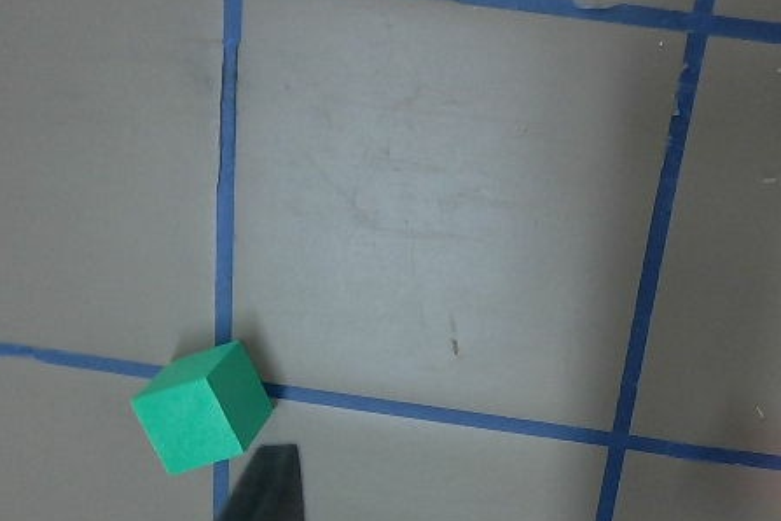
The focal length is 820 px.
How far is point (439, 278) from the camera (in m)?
0.461
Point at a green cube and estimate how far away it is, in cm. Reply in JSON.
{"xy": [203, 409], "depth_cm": 44.3}
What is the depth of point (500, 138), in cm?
43.4
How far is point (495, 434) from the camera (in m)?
0.488
